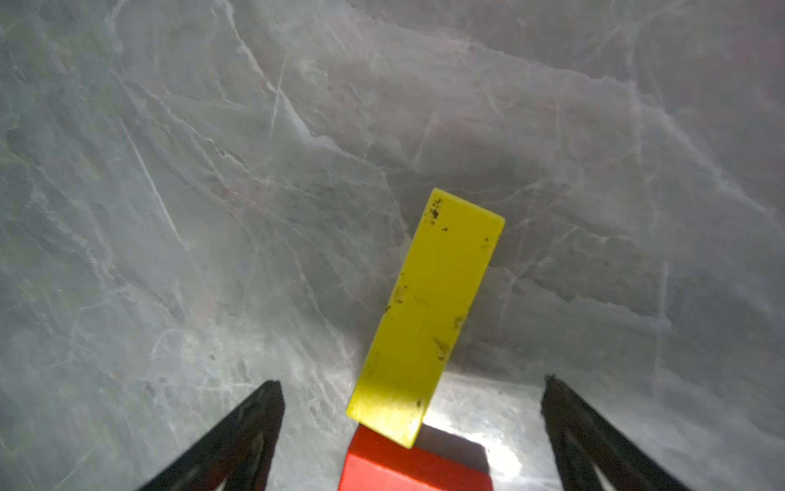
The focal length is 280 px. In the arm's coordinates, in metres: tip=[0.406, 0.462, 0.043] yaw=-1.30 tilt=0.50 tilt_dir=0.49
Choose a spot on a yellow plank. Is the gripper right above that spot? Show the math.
Yellow plank: at (429, 310)
Going straight down, the gripper lands at: (405, 384)
Gap right in the image ≈ 0.009 m
Gap up in the image ≈ 0.026 m
Image right, in the arm's axes = (cos(yaw), sin(yaw)) = (cos(-1.30), sin(-1.30)) = (0.267, -0.964)
Image up, in the arm's axes = (-sin(yaw), cos(yaw)) = (0.964, 0.267)
Move = gap right × image right + gap up × image up = 0.009 × (0.267, -0.964) + 0.026 × (0.964, 0.267) = (0.027, -0.002) m
New position = tip + move = (0.406, 0.462) + (0.027, -0.002) = (0.433, 0.460) m
Length of the move = √(0.027² + (-0.002)²) = 0.027 m
Lined up (within 0.02 m)? 0.027 ≥ 0.02, so no
